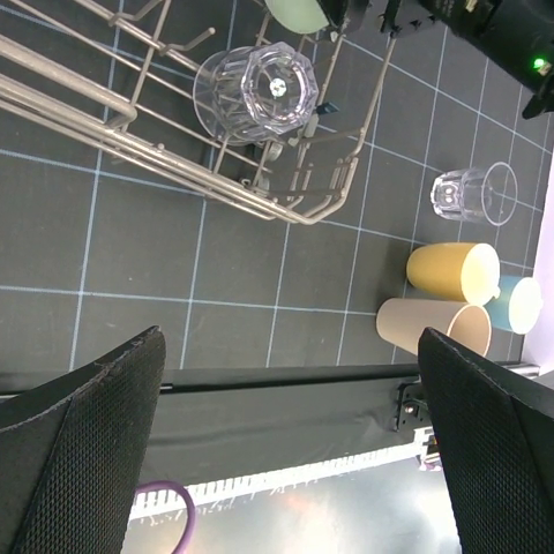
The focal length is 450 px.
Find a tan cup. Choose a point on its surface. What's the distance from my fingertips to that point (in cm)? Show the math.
Where the fingertips would meet: pixel (290, 335), depth ≈ 14.9 cm
Tan cup: pixel (404, 317), depth ≈ 57.9 cm
Ahead = object depth - fingertip depth = 57.9 - 14.9 = 43.0 cm
Right of the fingertips ≈ 13.5 cm
Down from the fingertips ≈ 3.1 cm
Total distance = √(ahead² + right² + down²) = √(43.0² + 13.5² + 3.1²) = 45.2 cm
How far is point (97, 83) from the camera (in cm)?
38.7
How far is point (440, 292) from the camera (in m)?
0.599
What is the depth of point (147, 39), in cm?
39.6
